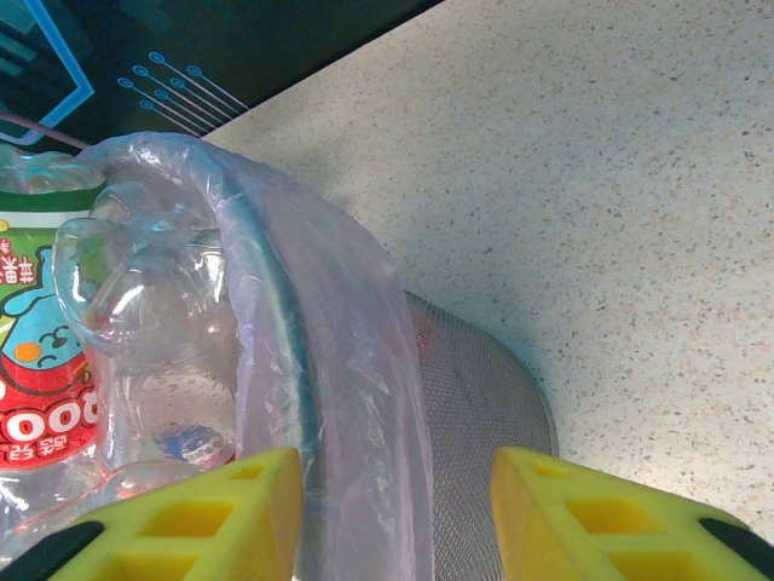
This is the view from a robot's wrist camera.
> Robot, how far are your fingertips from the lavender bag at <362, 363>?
Approximately 4.0 centimetres
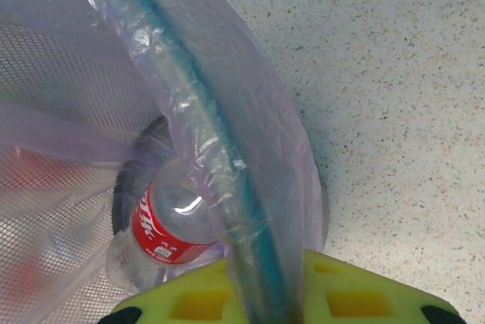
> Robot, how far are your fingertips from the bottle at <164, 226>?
Approximately 14.5 centimetres
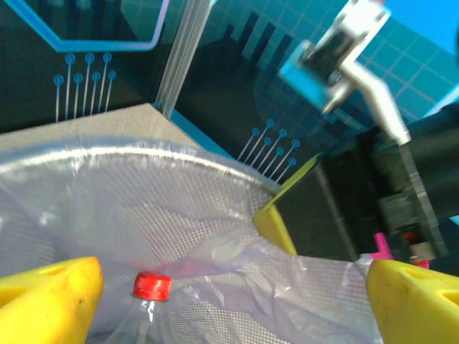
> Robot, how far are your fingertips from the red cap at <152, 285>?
Approximately 15.3 centimetres
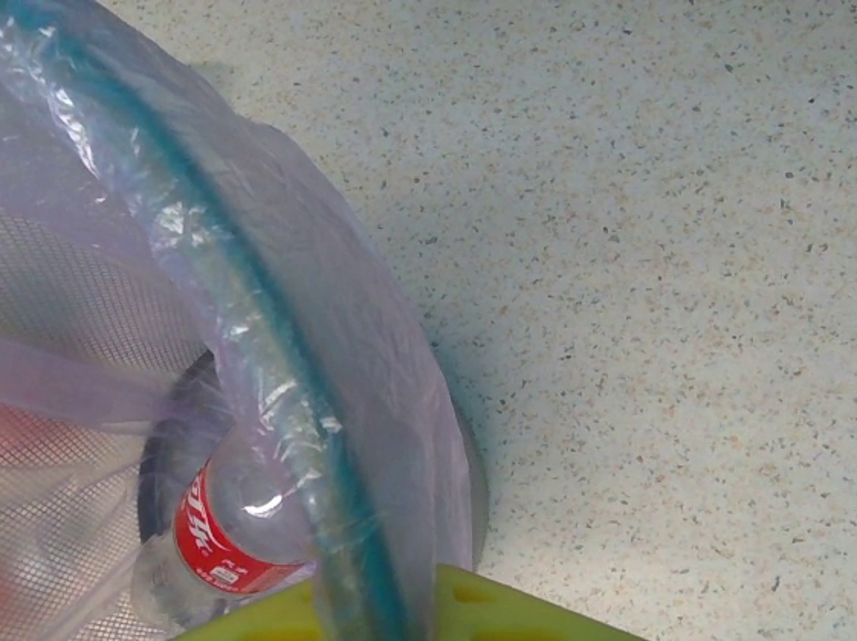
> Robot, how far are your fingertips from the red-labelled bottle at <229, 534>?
Approximately 14.5 centimetres
